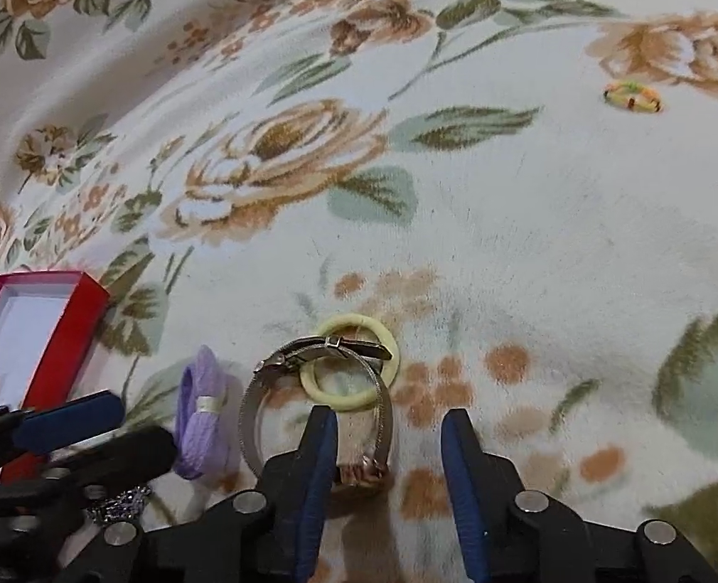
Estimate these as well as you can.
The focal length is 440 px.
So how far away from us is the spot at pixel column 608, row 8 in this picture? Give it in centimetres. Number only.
22.5
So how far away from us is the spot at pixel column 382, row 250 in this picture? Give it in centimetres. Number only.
17.9
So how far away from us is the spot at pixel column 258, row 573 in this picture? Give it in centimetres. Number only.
6.5
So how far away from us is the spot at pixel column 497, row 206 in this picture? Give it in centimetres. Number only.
16.7
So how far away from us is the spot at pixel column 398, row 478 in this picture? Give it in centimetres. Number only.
12.7
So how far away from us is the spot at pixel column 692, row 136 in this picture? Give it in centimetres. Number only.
14.4
